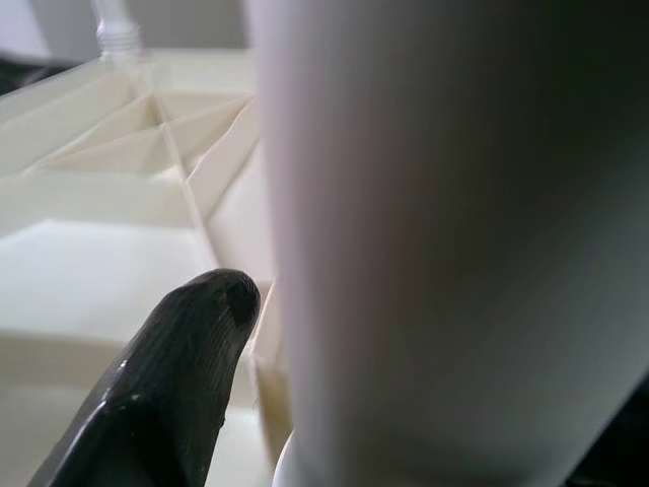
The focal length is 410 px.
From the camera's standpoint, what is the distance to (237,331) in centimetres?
8.1

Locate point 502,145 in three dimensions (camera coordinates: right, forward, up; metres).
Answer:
(0.023, 0.052, 0.012)

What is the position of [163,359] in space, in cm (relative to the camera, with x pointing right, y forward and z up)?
(-2.4, 6.1, -1.8)

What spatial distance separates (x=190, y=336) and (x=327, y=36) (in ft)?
0.166

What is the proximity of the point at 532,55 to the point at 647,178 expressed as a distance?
0.92 inches

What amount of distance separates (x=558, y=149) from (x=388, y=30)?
0.086 feet

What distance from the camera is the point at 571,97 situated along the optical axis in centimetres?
4.8

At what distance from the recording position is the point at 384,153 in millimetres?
59

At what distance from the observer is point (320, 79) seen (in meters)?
0.061

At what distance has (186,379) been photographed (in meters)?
0.062

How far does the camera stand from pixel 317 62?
6.1 cm

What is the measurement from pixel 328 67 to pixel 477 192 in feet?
0.090

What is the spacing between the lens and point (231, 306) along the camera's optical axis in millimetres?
80

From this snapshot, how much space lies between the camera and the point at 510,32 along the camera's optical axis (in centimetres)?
4.6

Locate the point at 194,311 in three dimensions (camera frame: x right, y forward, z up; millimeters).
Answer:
(-23, 72, -13)

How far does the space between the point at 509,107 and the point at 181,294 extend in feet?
0.201

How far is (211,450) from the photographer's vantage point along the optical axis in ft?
0.229

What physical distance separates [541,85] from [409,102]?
1.6cm
